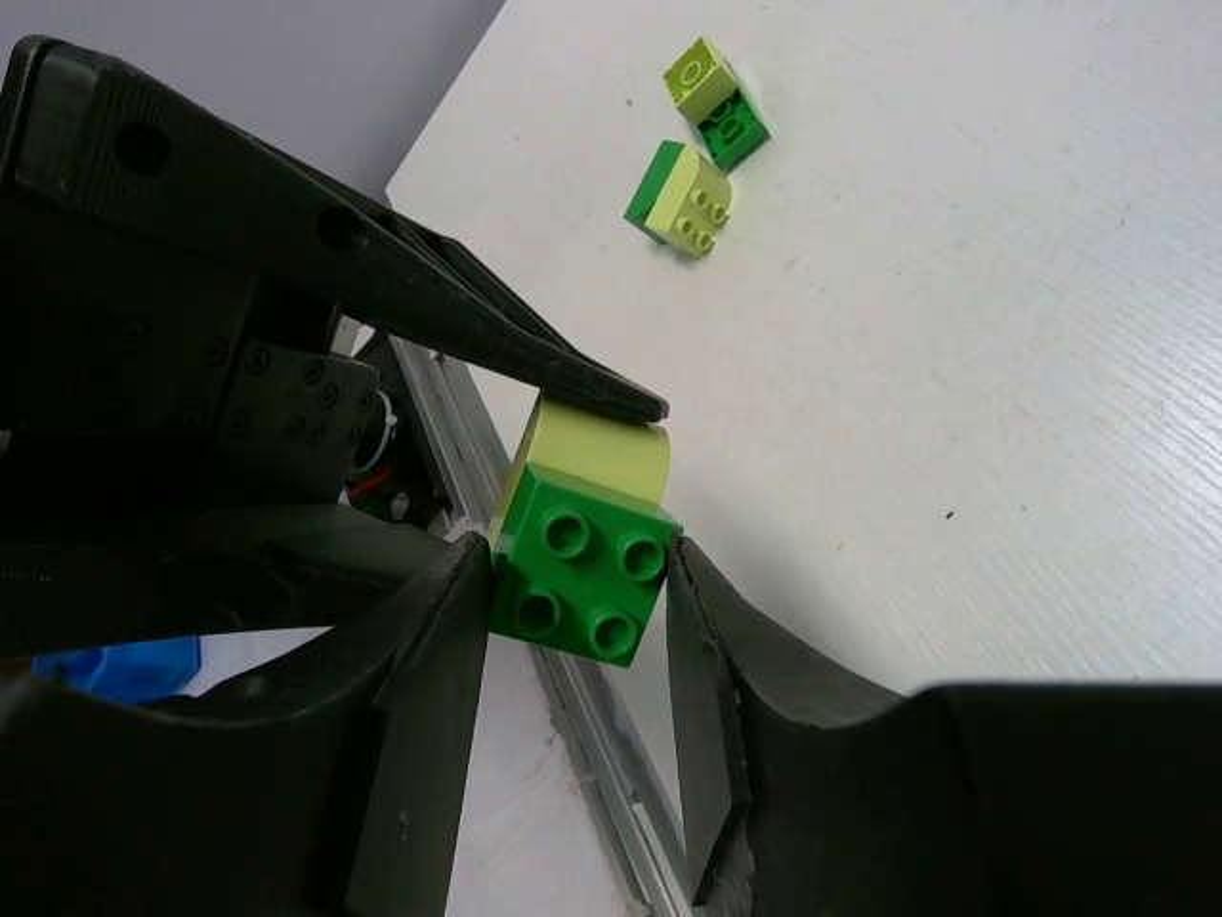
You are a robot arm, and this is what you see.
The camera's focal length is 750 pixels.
Question: Using screen coordinates where y increases downward, is the dy needed to move a cursor from the pale yellow-green lego located at column 690, row 211 to the dark green lego located at column 579, row 562 negative or positive?
Answer: positive

Question: If the dark green lego located at column 579, row 562 and the pale yellow-green lego located at column 690, row 211 were towed in a line straight toward the camera, would the pale yellow-green lego located at column 690, row 211 be in front?
Answer: no

